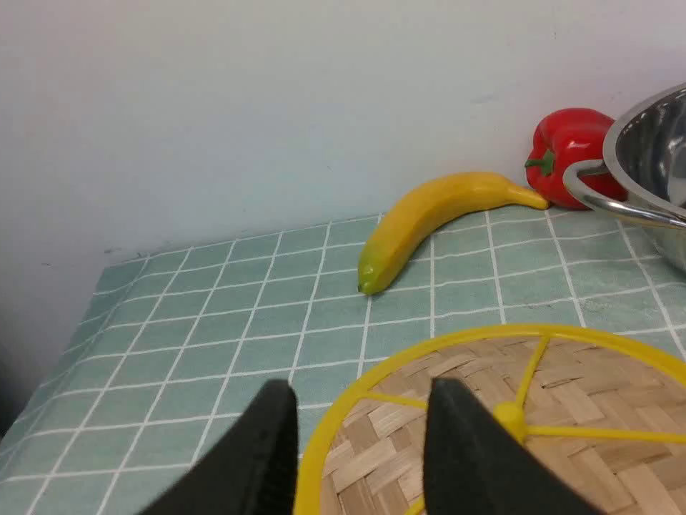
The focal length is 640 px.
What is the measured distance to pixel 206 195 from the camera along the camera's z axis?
22.52 inches

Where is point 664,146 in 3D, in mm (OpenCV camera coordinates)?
(233, -81, 470)

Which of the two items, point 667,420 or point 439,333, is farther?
point 439,333

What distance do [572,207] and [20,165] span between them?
0.461 metres

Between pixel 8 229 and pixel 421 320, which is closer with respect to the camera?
pixel 421 320

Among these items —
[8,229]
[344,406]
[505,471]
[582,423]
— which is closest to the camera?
[505,471]

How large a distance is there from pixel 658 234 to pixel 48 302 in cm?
55.4

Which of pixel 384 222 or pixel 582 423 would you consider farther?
pixel 384 222

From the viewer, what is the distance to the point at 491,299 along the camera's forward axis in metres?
0.426

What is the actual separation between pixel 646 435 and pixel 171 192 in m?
0.429

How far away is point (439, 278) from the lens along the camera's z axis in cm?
45.9

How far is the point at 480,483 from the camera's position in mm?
80

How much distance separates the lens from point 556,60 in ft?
1.604

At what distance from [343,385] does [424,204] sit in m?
0.176

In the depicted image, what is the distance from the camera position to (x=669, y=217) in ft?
1.118

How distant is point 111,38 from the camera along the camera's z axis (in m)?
0.496

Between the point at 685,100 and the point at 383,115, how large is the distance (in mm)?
222

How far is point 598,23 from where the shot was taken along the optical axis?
0.474m

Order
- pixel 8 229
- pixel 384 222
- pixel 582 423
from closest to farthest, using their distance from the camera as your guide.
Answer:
pixel 582 423, pixel 384 222, pixel 8 229

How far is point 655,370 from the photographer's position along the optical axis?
32.0 cm

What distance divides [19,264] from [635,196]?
0.544 meters

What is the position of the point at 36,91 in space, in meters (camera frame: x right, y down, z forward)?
(-0.246, -0.133, 0.525)

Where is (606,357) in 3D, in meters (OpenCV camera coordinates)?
(0.136, 0.052, 0.333)
